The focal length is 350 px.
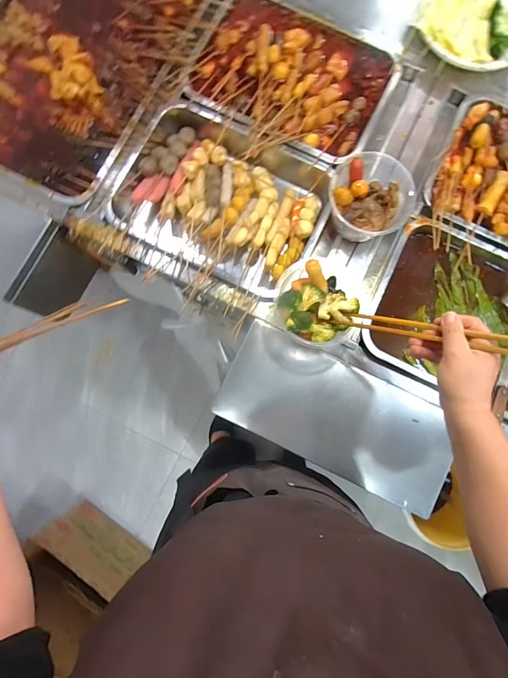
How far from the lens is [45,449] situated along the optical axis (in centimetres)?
144.3

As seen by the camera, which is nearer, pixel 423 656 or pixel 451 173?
pixel 423 656

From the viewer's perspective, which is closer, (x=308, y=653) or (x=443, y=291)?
(x=308, y=653)

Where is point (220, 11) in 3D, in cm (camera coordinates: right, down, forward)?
(-6.8, -67.6, 75.9)

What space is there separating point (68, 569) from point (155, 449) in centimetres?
48.0

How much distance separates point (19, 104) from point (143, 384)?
3.158 ft

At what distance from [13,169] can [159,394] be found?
92.2 cm

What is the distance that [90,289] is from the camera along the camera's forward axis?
56.38 inches

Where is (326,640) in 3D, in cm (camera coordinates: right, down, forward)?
(4.5, 18.7, 20.3)

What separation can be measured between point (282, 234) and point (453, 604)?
1.964 ft

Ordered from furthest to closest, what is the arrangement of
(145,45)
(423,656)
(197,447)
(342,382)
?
1. (197,447)
2. (145,45)
3. (342,382)
4. (423,656)

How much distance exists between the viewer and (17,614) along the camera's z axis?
0.327 meters

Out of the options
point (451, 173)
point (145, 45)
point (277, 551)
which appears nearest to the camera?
point (277, 551)

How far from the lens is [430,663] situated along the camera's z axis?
0.185 metres

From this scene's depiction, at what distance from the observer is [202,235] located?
67.8 centimetres

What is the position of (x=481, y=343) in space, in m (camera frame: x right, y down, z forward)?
(0.282, 0.006, 0.418)

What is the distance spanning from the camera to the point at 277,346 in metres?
0.639

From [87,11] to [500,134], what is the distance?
0.907m

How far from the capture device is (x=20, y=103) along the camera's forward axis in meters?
0.746

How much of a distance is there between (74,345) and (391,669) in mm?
1546

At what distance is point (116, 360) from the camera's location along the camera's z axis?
147.0 centimetres

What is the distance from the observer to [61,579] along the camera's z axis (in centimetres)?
102.9

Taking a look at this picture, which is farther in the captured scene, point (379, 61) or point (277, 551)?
point (379, 61)
